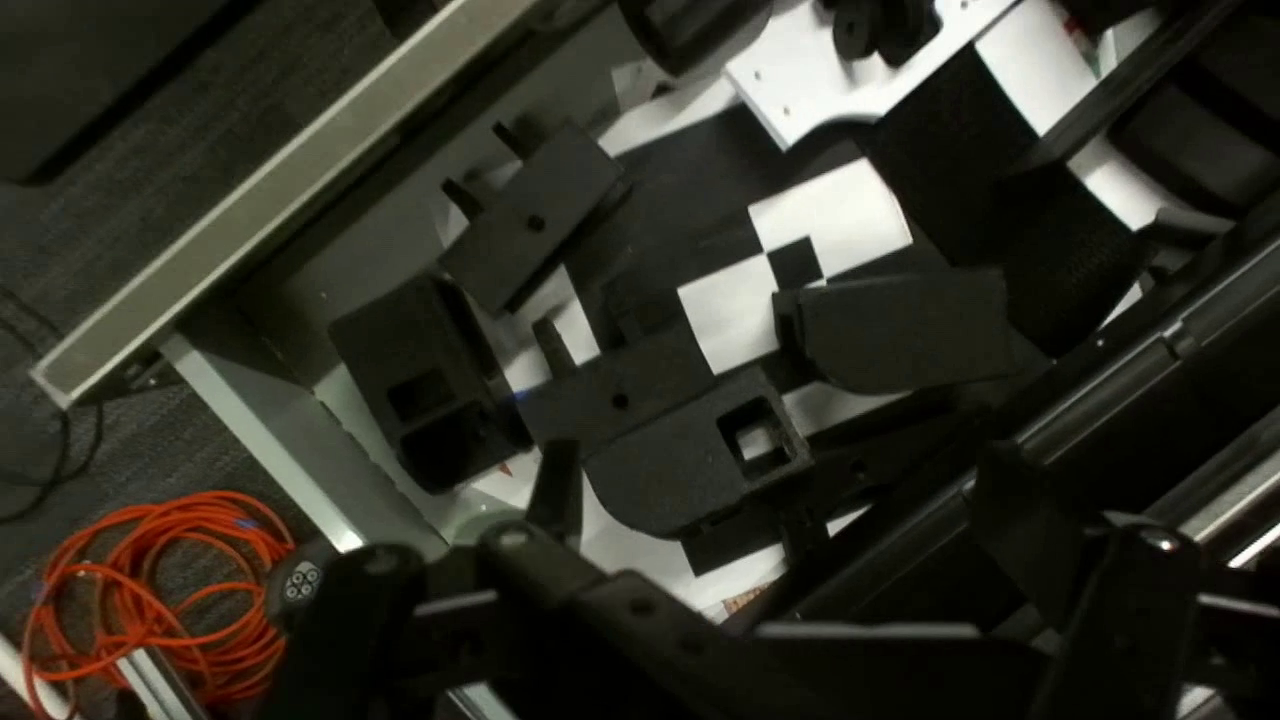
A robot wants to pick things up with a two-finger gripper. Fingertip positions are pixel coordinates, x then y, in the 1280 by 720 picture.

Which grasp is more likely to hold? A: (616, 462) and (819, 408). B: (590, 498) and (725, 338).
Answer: B

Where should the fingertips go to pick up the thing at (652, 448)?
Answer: [[597, 497], [733, 335]]

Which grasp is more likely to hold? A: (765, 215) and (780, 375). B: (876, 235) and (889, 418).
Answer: B

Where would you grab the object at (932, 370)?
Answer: [[870, 248], [886, 406]]

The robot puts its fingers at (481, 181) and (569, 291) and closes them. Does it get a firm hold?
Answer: Yes

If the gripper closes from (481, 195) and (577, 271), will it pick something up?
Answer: Yes

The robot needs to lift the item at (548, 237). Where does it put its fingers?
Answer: [[493, 178], [587, 269]]

